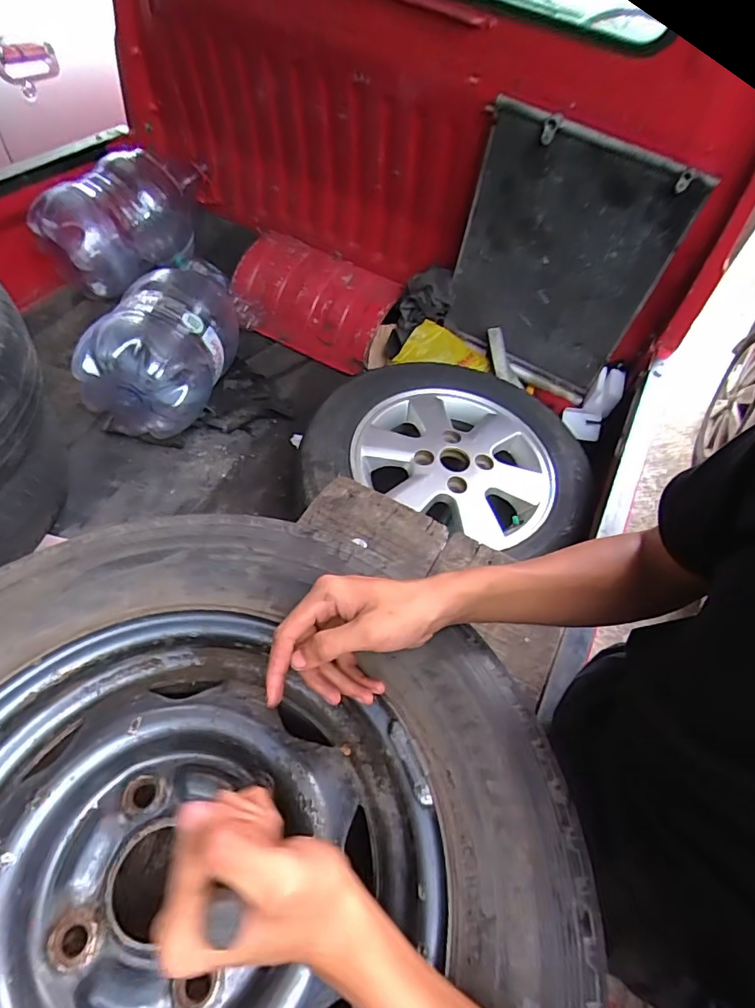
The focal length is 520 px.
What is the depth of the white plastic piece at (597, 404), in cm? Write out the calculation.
Endpoints: (620, 366), (577, 440)
Physical size ≈ 19.1 cm
Size in the image = √((620 - 577)² + (440 - 366)²) = 86 px
Depth = focal length × physical size / size in the image = 520 × 19.1 / 86 = 115.5 cm
